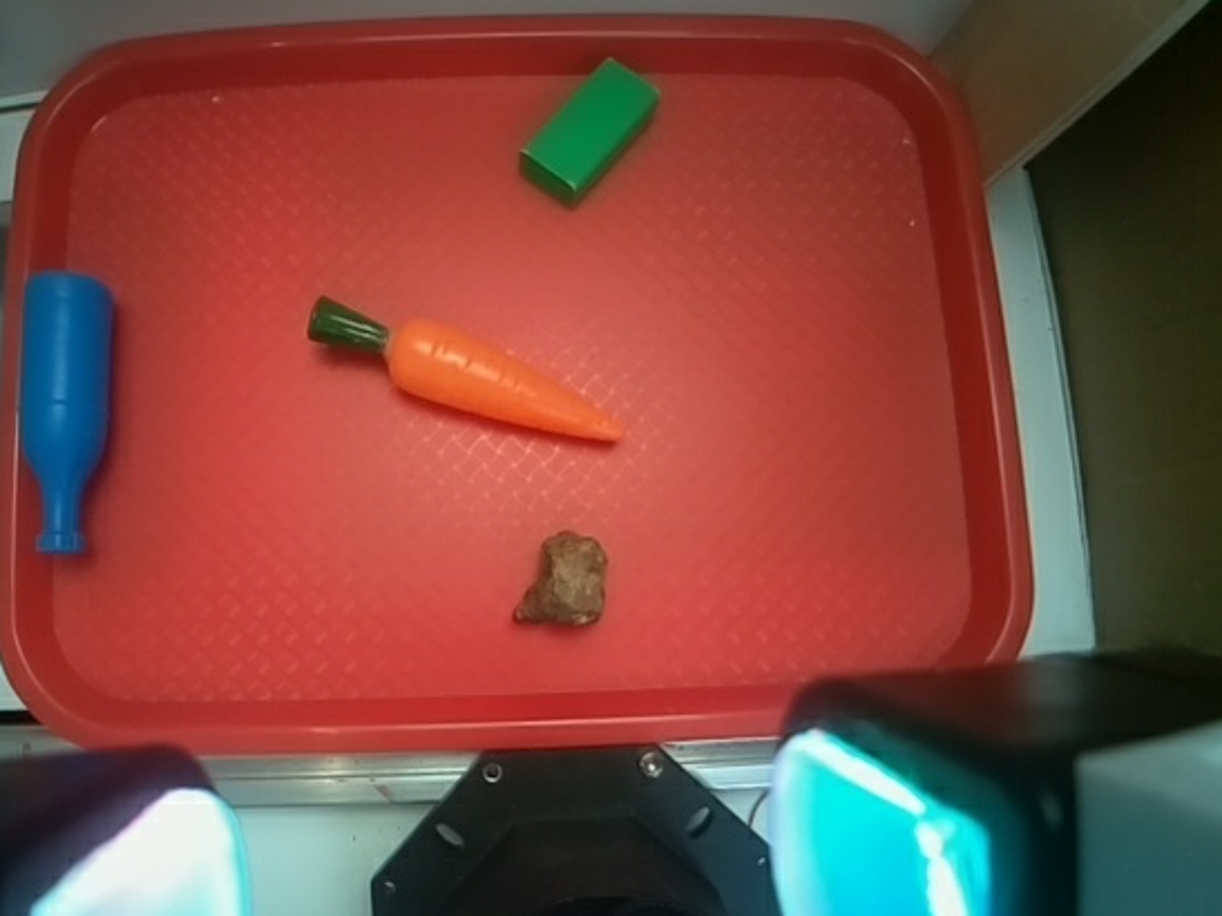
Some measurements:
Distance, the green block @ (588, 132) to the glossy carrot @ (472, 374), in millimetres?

117 millimetres

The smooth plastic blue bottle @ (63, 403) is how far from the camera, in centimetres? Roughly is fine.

28 centimetres

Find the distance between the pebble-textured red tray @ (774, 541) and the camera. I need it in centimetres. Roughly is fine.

31 centimetres

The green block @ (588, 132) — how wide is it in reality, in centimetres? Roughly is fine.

3 centimetres

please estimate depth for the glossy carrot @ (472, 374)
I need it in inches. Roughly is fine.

11 inches

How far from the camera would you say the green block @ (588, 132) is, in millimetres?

305 millimetres

